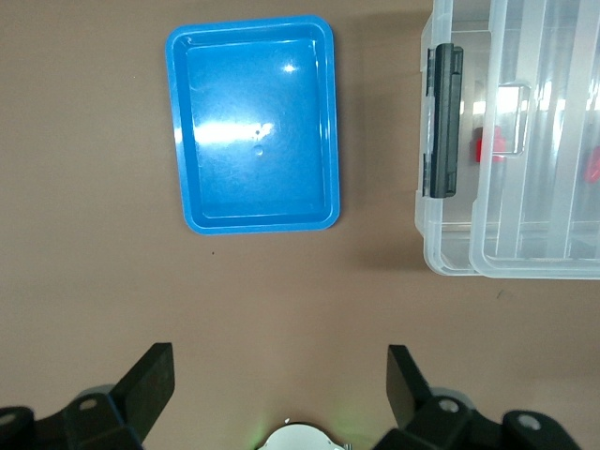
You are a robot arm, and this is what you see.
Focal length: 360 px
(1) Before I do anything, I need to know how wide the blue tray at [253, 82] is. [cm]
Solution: 26.2 centimetres
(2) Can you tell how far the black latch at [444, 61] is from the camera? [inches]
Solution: 16.5 inches
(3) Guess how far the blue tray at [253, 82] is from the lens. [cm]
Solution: 59.3 centimetres
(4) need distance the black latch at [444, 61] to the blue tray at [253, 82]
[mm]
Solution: 305 millimetres
